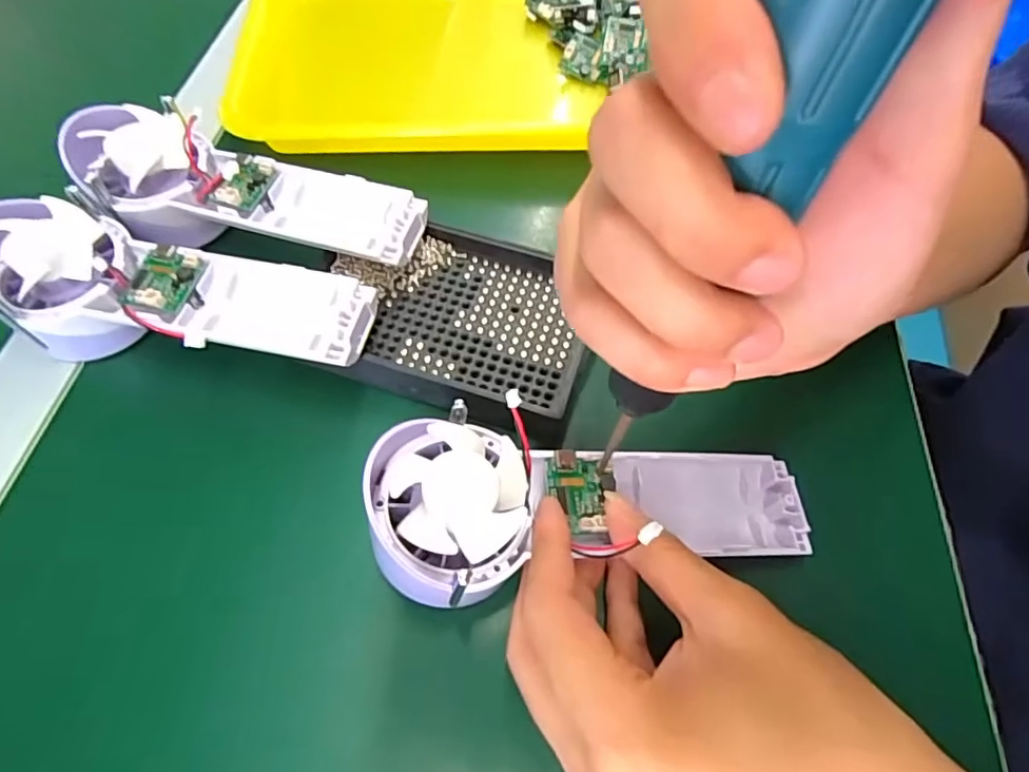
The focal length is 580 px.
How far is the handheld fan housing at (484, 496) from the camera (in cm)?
22.9
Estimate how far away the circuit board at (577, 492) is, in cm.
22.8
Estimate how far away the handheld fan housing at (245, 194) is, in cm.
29.3
